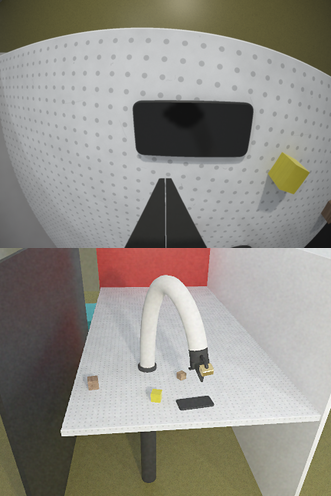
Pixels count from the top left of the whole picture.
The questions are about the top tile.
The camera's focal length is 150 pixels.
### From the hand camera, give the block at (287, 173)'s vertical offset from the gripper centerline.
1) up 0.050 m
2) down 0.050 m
2

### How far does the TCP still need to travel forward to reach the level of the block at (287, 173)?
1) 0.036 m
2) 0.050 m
1

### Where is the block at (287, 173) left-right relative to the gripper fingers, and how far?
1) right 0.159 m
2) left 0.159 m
1

